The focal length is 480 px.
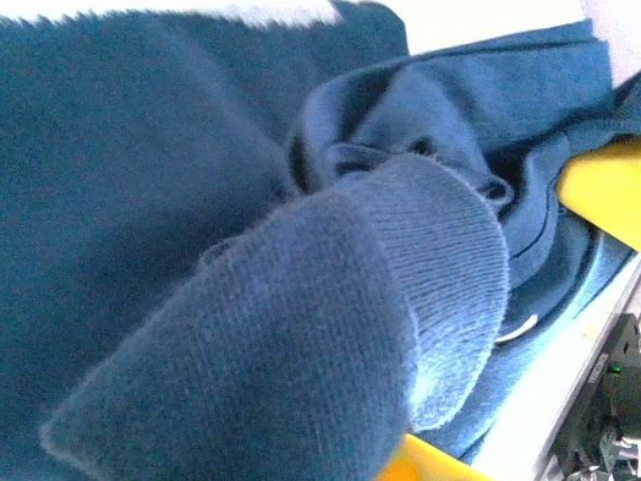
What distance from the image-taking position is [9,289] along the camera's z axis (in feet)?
0.438

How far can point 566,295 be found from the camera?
0.505 feet

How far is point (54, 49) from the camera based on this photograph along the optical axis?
156 millimetres

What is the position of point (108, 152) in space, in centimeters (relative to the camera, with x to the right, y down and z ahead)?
(-7.2, -3.0, 16.0)

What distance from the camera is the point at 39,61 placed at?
15.2cm

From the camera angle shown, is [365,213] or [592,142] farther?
[592,142]

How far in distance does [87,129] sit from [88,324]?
0.212ft

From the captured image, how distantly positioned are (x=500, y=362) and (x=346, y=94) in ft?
0.292

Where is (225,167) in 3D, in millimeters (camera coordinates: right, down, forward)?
(-37, -28, 185)

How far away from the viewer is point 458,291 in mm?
74

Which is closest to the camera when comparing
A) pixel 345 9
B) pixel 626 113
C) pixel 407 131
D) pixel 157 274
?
pixel 407 131

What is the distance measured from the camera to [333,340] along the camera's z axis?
0.062 metres

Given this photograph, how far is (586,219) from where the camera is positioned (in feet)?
0.518

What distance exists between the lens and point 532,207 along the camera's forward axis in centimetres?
13.8

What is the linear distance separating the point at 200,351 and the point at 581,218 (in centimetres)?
14.5

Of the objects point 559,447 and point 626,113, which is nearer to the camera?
point 626,113

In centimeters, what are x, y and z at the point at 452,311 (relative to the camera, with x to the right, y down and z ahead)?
(2.0, 1.1, 7.2)

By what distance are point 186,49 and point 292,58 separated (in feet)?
0.179

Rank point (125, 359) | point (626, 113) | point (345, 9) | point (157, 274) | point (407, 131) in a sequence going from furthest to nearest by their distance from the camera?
point (345, 9), point (157, 274), point (626, 113), point (407, 131), point (125, 359)

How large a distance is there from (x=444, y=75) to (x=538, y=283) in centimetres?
6.9

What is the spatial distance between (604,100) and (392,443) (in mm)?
129

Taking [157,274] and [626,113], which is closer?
[626,113]

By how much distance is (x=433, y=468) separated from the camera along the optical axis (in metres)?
0.068
